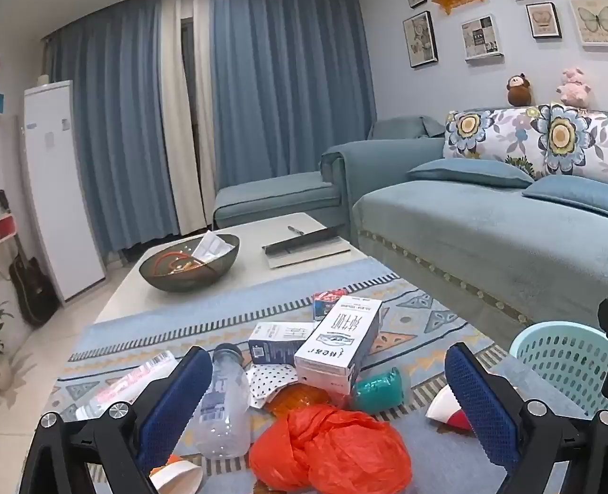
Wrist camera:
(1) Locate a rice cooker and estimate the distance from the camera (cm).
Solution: I'd need a view that shows the rice cooker, and this one doesn't.
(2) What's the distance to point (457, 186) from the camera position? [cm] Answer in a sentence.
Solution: Point (457, 186) sits about 109.0 centimeters away.
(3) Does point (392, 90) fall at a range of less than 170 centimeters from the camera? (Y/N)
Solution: N
